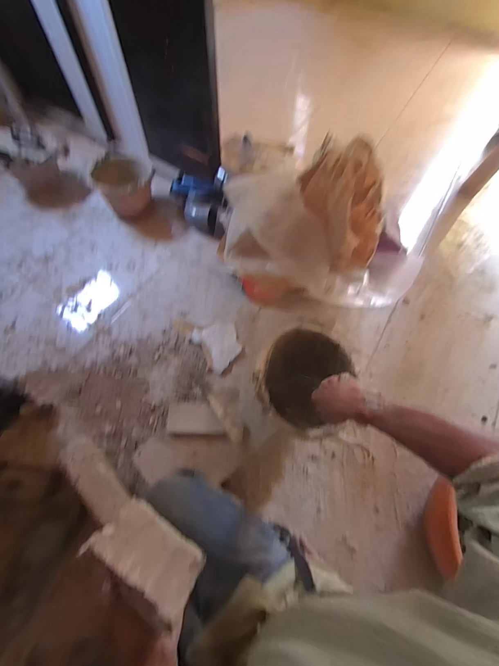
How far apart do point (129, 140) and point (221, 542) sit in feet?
5.179

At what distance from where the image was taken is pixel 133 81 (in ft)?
3.582

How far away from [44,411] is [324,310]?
2.997 ft

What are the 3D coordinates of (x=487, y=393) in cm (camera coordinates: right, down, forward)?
(77.3, 19.6, 92.5)

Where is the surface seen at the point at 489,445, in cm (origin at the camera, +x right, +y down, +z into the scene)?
(26.0, 12.2, 30.8)

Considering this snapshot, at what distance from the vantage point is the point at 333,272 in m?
0.857

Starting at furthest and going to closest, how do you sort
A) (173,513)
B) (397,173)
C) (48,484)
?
(397,173) → (48,484) → (173,513)

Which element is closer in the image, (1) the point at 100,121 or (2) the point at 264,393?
(2) the point at 264,393

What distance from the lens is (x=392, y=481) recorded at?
2.591ft

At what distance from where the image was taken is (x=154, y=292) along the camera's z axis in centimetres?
101.9

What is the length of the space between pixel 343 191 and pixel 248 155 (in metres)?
0.533

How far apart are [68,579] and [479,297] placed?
1.538m

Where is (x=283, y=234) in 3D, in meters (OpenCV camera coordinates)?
(0.106, -0.305, 0.885)

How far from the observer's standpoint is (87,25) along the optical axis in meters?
0.995

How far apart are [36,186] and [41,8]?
24.26 inches

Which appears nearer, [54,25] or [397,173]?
[54,25]

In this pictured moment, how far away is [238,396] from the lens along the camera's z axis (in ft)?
2.597

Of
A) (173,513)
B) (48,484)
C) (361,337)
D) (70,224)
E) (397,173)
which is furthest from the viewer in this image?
(397,173)

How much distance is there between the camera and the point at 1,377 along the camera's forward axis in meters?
0.854

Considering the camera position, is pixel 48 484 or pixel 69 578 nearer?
pixel 69 578

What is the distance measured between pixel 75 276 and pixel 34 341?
0.880ft

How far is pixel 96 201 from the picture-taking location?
119.2cm

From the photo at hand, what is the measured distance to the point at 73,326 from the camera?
0.958m
